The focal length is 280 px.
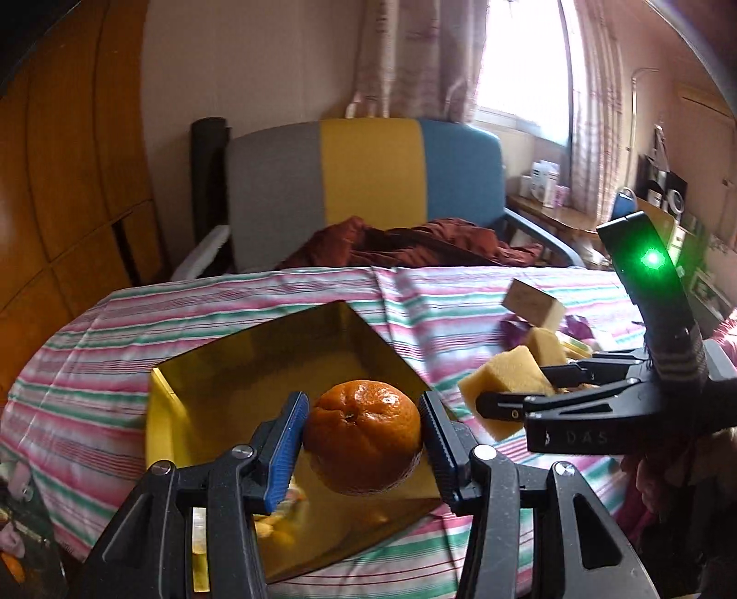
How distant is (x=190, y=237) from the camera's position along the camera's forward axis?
3.963ft

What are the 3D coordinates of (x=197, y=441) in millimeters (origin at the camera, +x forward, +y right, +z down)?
(261, -185, 133)

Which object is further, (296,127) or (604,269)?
(604,269)

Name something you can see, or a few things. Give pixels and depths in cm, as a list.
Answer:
- glossy orange mandarin [363,436]: 8.8 cm
- shiny gold box [258,369]: 35.1 cm

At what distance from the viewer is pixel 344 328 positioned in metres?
0.393

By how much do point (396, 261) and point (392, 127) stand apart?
64.8 cm

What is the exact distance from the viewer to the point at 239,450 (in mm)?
74

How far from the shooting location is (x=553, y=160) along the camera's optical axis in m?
1.193

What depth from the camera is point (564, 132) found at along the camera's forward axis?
3.548 ft

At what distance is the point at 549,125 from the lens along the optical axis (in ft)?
3.598

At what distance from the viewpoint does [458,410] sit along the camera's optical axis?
29.2cm

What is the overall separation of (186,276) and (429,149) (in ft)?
3.081

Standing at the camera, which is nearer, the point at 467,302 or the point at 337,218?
the point at 467,302

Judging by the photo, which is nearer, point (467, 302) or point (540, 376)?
point (540, 376)

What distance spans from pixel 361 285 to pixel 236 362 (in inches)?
10.17

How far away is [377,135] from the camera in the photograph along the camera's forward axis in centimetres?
88.5

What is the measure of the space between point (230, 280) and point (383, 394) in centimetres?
54.3

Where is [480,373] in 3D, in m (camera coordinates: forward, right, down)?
(0.175, 0.078, 0.034)
